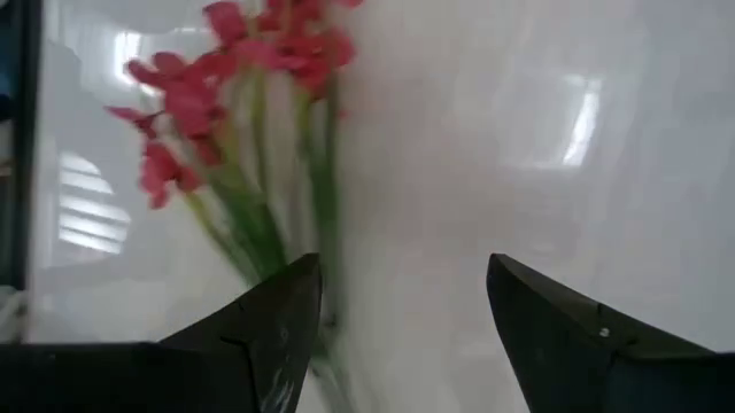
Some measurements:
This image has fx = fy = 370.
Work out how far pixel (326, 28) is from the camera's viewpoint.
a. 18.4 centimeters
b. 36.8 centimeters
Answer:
a. 18.4 centimeters
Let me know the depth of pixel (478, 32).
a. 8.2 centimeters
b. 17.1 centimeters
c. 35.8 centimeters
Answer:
b. 17.1 centimeters
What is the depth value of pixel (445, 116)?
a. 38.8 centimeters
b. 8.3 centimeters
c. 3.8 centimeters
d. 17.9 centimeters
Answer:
d. 17.9 centimeters
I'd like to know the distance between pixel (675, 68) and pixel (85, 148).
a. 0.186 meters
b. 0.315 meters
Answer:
b. 0.315 meters
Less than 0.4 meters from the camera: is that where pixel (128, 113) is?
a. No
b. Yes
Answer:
b. Yes
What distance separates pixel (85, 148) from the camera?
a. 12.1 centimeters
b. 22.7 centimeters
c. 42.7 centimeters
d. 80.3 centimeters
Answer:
b. 22.7 centimeters
